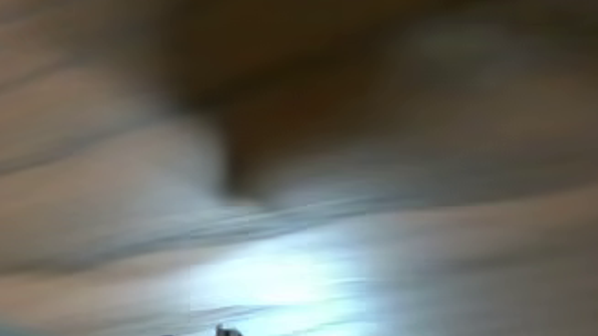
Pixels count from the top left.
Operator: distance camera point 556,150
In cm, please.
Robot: 11.4 cm
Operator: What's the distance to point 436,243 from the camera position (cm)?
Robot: 12.1 cm
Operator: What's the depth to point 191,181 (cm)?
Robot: 11.8 cm
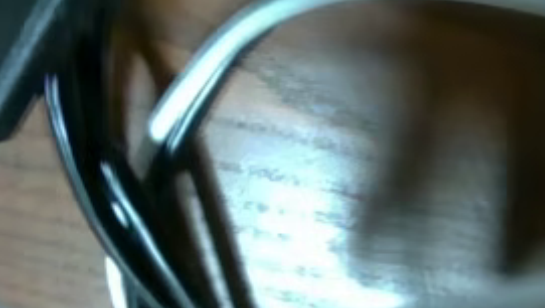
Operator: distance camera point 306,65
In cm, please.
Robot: 10.3 cm
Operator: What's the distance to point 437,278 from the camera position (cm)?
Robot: 10.8 cm
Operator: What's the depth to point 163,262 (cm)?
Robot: 11.4 cm
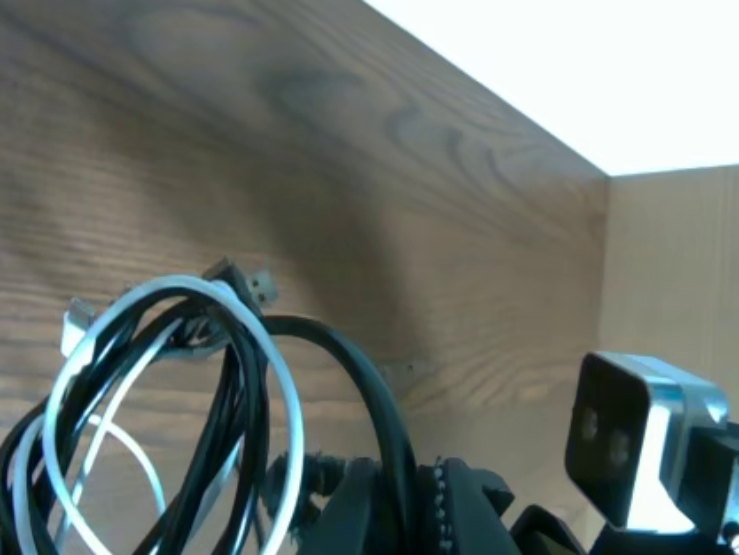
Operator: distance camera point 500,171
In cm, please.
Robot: 66.5 cm
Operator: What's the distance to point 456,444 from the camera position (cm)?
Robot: 60.6 cm
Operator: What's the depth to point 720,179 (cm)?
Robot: 81.7 cm
